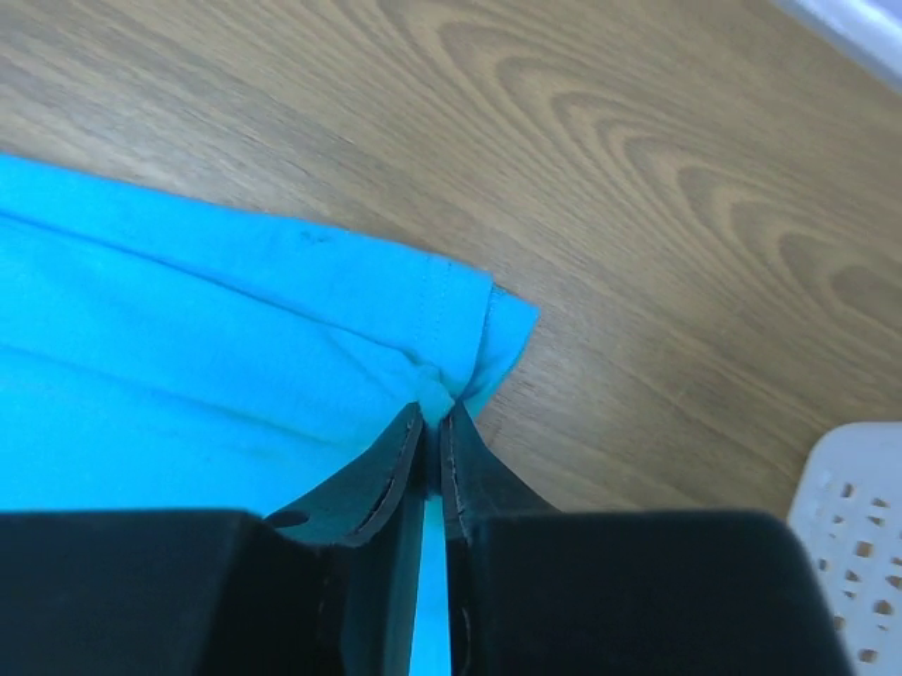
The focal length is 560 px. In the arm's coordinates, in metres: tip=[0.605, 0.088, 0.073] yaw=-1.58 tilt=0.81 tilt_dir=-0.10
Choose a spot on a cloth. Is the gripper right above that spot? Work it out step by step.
Cloth: at (205, 355)
Where the gripper would land: (429, 397)
Offset right in the image ≈ -0.069 m
Offset up in the image ≈ 0.014 m
Image right, in the arm's axes = (cos(yaw), sin(yaw)) = (cos(-1.58), sin(-1.58)) = (-0.009, -1.000)
Image up, in the arm's axes = (-sin(yaw), cos(yaw)) = (1.000, -0.009)
Move = offset right × image right + offset up × image up = -0.069 × (-0.009, -1.000) + 0.014 × (1.000, -0.009) = (0.015, 0.069) m
Goal = tip + move = (0.605, 0.088) + (0.015, 0.069) = (0.620, 0.157) m
Distance to move = √(0.015² + 0.069²) = 0.071 m
Lined up (within 0.02 m)? 0.071 ≥ 0.02, so no
